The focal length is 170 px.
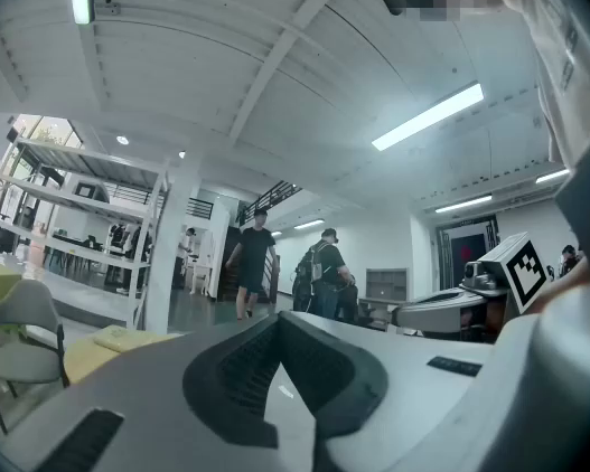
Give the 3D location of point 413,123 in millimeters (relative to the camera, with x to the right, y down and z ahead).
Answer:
(1120, -1016, 1210)

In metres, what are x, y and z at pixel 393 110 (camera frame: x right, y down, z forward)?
(1.127, -1.378, 1.469)

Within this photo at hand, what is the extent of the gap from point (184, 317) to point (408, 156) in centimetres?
406.1

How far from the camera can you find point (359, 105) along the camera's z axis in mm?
1500

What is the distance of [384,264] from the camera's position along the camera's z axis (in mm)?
3295

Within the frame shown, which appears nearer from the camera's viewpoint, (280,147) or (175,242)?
(175,242)

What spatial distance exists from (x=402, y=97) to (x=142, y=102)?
10.125ft

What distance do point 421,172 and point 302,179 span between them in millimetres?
2118

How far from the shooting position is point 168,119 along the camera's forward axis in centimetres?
157.3

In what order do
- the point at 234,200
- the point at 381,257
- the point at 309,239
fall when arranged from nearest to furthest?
1. the point at 381,257
2. the point at 309,239
3. the point at 234,200

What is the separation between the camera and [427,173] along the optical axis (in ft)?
8.166

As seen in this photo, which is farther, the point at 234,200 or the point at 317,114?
the point at 234,200

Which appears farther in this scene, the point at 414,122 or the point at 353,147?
the point at 353,147

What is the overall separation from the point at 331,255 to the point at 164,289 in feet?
6.711

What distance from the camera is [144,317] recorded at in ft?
4.244

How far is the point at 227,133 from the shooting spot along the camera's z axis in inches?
80.12

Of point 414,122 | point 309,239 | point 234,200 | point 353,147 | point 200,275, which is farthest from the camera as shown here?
point 234,200

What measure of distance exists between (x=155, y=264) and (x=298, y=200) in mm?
3294

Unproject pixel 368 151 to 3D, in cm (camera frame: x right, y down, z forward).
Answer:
(110.3, -122.5, 222.3)

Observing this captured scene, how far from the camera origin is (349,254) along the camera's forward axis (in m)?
4.063

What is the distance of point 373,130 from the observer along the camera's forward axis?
182.0 cm

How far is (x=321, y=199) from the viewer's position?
11.660ft

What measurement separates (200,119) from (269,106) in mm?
964
